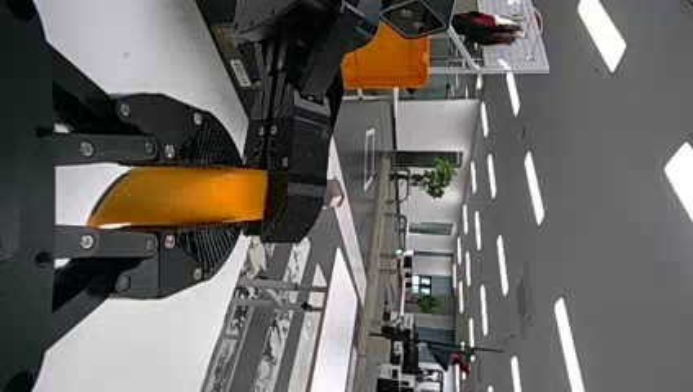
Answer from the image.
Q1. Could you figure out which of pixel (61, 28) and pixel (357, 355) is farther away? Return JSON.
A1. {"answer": "pixel (357, 355)"}

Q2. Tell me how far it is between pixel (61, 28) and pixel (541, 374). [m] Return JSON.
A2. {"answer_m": 5.87}

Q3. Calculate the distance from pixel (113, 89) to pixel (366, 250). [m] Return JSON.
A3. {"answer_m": 6.83}

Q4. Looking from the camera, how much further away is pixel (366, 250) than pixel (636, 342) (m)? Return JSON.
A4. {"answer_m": 4.34}

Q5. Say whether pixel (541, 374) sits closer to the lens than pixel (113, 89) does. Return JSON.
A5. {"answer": false}

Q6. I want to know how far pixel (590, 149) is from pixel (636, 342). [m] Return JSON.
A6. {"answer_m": 1.93}

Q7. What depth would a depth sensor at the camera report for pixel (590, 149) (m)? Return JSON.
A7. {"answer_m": 3.73}

